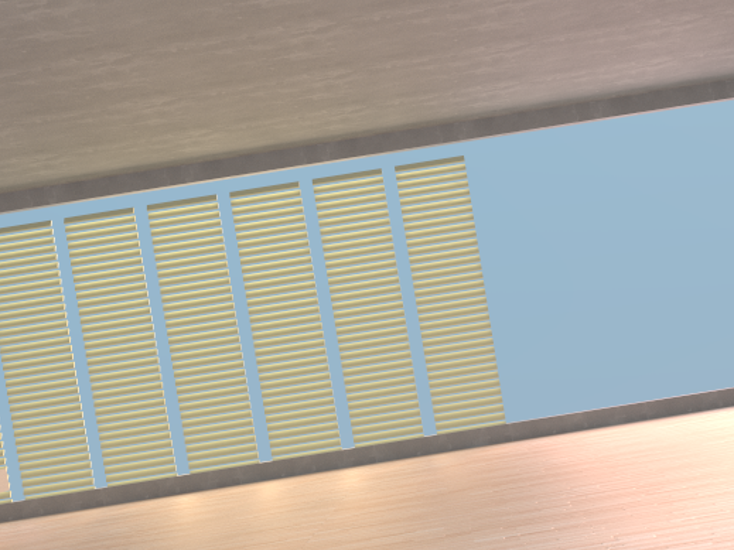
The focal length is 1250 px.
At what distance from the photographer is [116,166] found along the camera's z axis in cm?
945

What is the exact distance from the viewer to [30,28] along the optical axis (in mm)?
5972

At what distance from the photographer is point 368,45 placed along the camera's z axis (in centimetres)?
709

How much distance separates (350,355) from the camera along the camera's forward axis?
964cm

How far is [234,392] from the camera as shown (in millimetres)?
9678

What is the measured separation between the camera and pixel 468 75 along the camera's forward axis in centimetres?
816

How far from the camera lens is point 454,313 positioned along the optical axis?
9.61 meters

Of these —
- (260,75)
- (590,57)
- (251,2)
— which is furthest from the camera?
(590,57)

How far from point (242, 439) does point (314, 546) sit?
14.8 ft

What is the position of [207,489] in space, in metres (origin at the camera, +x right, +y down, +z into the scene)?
(-1.22, 1.64, 9.60)

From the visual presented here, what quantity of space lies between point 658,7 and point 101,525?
15.2 feet

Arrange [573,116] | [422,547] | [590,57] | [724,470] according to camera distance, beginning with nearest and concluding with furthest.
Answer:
1. [422,547]
2. [724,470]
3. [590,57]
4. [573,116]

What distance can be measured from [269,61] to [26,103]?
4.57 feet

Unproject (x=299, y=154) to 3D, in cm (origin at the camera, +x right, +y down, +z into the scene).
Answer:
(-51, -91, 974)

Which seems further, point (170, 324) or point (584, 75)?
point (170, 324)

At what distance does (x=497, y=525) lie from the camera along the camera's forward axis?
16.1ft

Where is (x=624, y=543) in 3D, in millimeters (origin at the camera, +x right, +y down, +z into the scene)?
(832, 869, 3962)

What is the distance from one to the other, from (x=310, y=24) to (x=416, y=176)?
3.28m

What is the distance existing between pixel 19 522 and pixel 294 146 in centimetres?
347

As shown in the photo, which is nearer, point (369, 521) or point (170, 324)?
point (369, 521)

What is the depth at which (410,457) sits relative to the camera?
9.52 m

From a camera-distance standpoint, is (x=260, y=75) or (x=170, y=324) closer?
(x=260, y=75)

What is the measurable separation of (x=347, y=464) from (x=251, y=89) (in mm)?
3189
